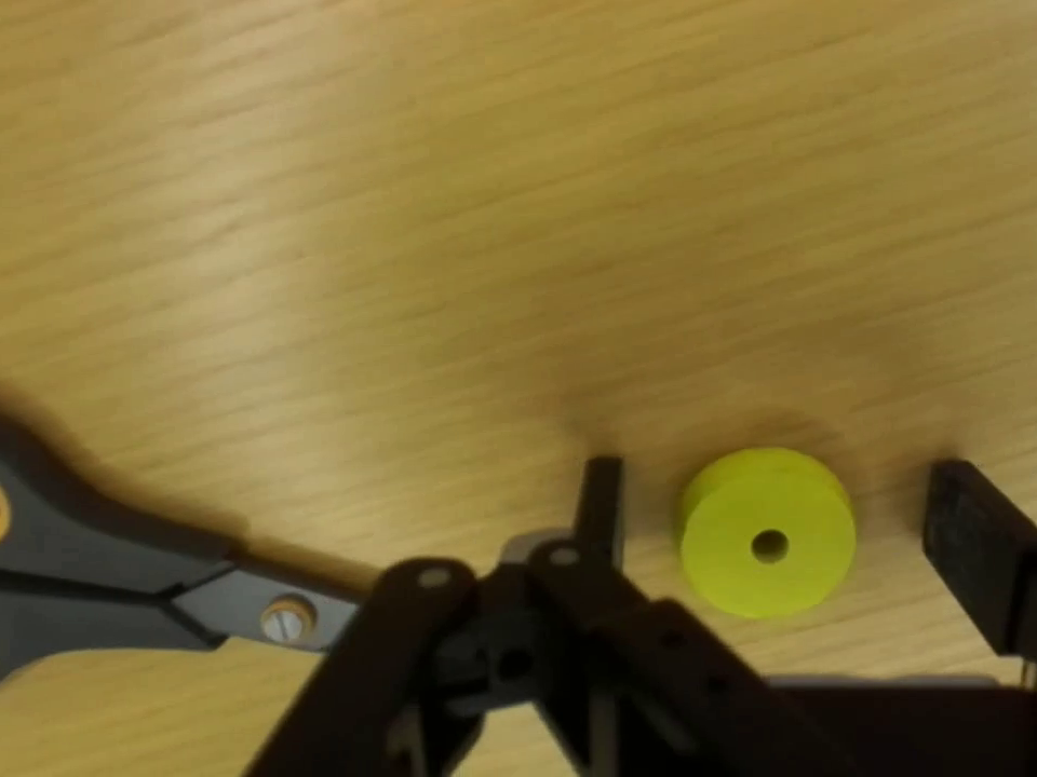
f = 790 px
> Where should a text box go to avoid covering the scissors, left or right?
right
> Which side edge, right or left, could the scissors reach with the shorter sideways trip?
left
